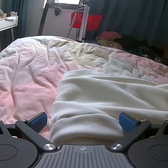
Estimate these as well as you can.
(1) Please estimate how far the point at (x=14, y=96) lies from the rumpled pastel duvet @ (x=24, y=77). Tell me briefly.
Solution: Estimated: 8.4 cm.
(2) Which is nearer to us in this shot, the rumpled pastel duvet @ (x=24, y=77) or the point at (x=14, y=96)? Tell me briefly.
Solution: The point at (x=14, y=96) is nearer.
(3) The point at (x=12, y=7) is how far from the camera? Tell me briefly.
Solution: Maybe 124.7 cm.
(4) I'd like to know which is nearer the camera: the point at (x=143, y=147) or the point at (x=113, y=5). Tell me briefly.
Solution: The point at (x=143, y=147) is closer to the camera.
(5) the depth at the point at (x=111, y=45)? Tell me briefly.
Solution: I'd say 129.2 cm.
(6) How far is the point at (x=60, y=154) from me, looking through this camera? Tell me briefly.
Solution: It's 5.3 cm away.
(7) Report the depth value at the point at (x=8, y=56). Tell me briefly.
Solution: That's 39.0 cm.
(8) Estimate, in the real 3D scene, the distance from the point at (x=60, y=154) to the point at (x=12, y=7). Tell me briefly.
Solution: I get 209.4 cm.
